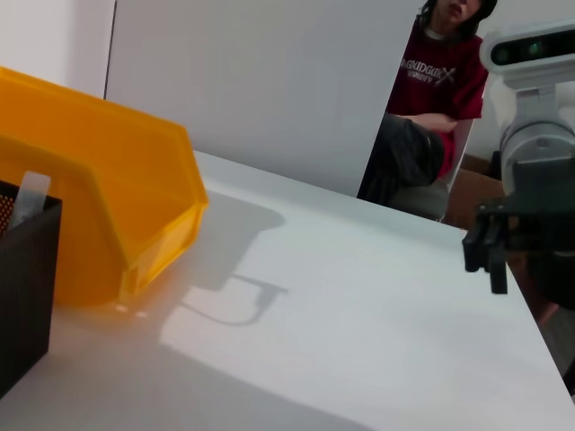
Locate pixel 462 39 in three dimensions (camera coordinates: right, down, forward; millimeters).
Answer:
(696, -693, 2130)

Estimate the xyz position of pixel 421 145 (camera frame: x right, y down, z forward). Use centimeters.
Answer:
(50.6, -26.2, 198.5)

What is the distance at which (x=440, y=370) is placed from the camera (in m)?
0.451

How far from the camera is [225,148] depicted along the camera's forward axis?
0.838 metres

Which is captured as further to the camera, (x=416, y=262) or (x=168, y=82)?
(x=168, y=82)

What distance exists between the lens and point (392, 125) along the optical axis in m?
1.924

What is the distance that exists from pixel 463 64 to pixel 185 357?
6.741ft

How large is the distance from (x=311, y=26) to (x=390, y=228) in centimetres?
29.9

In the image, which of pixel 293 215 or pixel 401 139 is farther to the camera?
pixel 401 139

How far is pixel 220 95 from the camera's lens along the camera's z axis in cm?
80.9

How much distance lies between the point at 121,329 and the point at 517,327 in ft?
1.262

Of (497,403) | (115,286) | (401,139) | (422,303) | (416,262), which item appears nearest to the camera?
(115,286)

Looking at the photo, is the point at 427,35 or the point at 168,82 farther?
the point at 427,35

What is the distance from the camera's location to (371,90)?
77.8 cm

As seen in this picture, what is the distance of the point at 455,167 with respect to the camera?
2290mm

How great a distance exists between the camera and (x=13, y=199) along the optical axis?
32.4 centimetres

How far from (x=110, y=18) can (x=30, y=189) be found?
0.560 metres

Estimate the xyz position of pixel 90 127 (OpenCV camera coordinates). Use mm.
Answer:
(-168, -80, 485)

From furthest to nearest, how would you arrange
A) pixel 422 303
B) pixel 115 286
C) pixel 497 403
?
pixel 422 303, pixel 497 403, pixel 115 286

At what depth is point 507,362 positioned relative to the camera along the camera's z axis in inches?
19.25

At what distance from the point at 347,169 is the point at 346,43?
18.0 centimetres

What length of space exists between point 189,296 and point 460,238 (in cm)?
42.3

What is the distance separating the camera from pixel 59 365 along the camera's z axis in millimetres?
353
